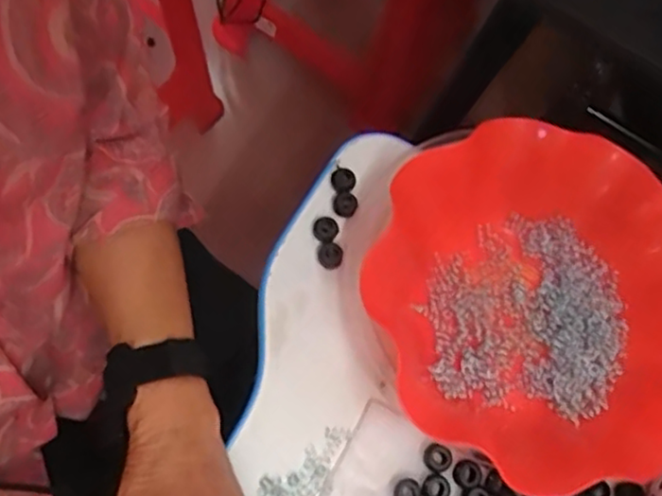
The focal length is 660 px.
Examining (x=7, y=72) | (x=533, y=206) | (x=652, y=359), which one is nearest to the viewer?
(x=7, y=72)

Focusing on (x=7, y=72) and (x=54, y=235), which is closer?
(x=7, y=72)

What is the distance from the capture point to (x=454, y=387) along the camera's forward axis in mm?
422

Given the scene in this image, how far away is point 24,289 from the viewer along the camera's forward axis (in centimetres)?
39.9

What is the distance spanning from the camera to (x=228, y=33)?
4.125 ft

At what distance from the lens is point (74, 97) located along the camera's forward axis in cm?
31.9

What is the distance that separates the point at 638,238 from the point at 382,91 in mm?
836

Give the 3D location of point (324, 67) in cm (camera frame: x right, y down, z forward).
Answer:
(-1.2, -33.8, 124.7)

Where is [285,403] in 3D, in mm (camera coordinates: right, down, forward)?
(-29, 99, 424)

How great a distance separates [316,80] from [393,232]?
2.857 ft

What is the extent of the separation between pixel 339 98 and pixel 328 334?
2.895ft

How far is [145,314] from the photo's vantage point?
396 millimetres

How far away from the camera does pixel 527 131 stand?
0.452 meters

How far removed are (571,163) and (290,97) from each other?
858 mm

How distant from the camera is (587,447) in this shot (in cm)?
40.3

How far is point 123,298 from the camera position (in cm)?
39.5

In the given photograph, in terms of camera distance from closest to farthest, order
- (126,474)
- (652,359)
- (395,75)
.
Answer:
(126,474), (652,359), (395,75)

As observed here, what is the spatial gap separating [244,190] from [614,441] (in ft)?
3.300

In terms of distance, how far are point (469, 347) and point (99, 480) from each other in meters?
0.324

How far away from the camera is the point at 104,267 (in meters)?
0.397

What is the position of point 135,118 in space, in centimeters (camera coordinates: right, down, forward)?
(-12.1, -8.0, 41.1)

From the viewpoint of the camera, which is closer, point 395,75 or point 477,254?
point 477,254

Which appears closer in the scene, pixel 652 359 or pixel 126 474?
pixel 126 474
